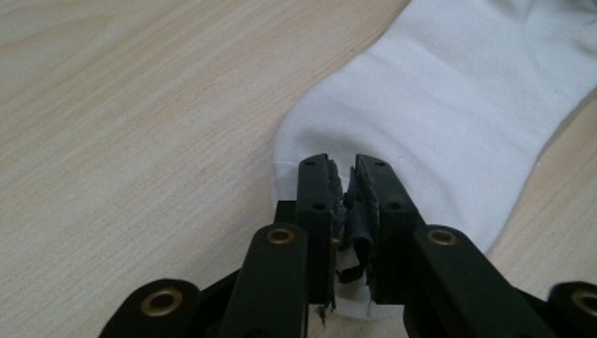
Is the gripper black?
Yes, it's black.
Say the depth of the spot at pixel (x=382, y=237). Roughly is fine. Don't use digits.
seven centimetres
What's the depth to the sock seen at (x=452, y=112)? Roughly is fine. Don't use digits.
thirteen centimetres
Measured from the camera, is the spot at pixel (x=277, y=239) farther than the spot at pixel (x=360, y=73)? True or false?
false
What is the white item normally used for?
It looks like a sock, which is worn to cover the foot.
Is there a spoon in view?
No, there isn't.
